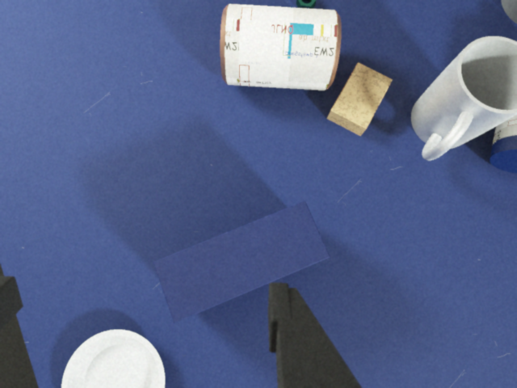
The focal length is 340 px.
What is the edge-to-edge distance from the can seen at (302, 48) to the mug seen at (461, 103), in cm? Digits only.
9
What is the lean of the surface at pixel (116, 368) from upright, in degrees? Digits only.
90
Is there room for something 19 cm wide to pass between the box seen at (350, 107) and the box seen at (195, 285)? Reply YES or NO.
NO
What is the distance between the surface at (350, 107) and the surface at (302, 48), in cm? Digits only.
8
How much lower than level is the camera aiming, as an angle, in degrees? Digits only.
78
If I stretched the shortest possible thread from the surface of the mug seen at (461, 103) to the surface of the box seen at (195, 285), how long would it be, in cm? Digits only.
13
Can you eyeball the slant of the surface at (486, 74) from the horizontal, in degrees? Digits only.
89
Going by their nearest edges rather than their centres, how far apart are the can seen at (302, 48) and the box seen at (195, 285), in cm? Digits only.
12
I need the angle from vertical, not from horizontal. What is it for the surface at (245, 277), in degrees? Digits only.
90
